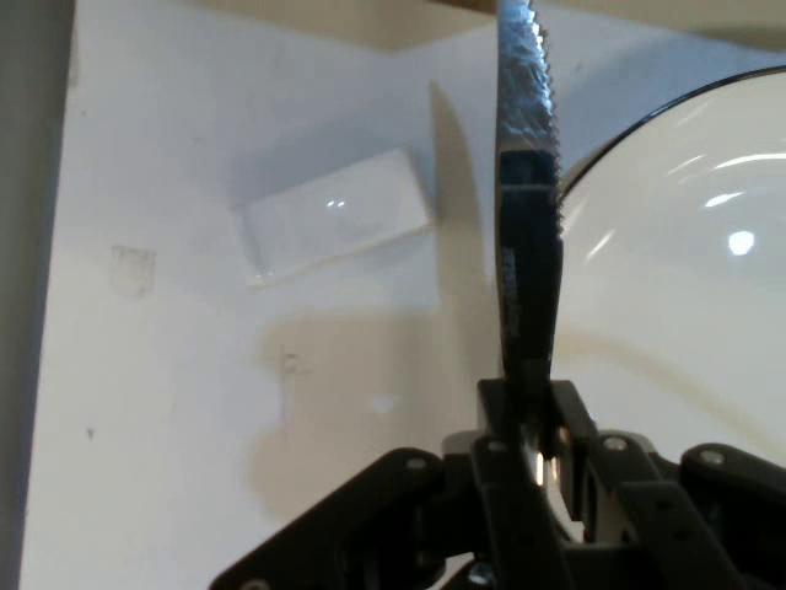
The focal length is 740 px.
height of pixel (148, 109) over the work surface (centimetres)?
Approximately 0cm.
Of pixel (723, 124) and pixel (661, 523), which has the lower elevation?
Pixel (723, 124).
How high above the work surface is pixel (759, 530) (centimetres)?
Approximately 15cm.
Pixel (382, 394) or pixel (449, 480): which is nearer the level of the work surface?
Pixel (382, 394).
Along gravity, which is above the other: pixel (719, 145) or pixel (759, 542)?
Pixel (759, 542).
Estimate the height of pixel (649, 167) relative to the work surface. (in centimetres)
Approximately 2cm.
